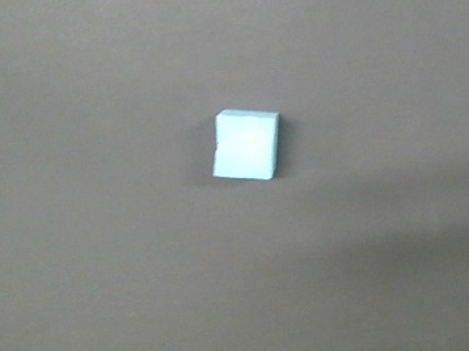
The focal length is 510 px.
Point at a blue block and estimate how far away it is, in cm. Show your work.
Location: (245, 144)
Endpoints: (244, 180), (248, 110)
Span in pixels = sqrt((248 - 244)^2 + (180 - 110)^2) = 70 px
True span: about 7.1 cm
Distance from the camera = focal length * true span / span in pixels = 510 * 7.1 / 70 = 51.7 cm
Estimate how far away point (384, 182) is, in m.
0.58
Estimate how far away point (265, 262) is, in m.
0.61
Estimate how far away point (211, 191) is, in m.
0.59
